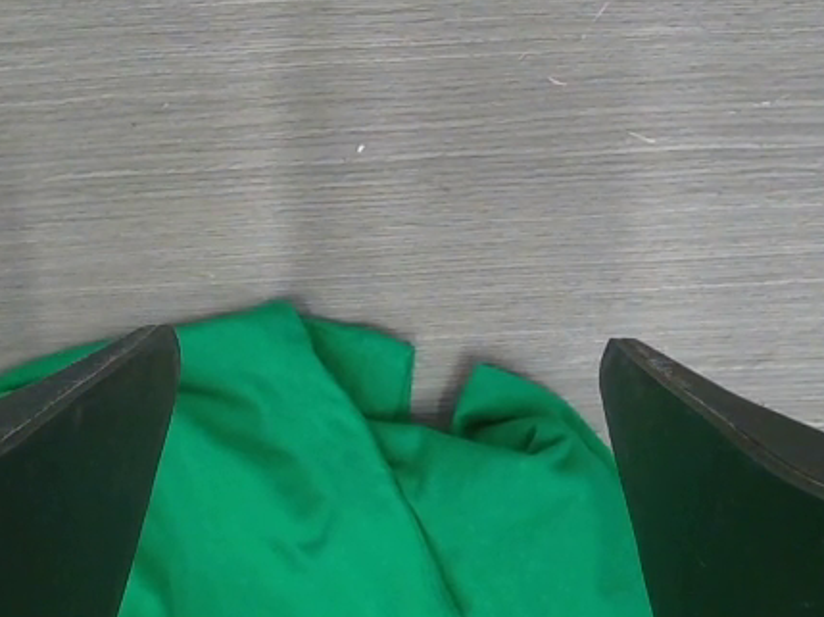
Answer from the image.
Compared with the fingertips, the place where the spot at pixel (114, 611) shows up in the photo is lower.
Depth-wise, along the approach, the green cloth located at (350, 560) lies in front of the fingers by 0.03 metres.
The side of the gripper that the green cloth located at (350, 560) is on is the left.
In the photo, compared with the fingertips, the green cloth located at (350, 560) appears lower.
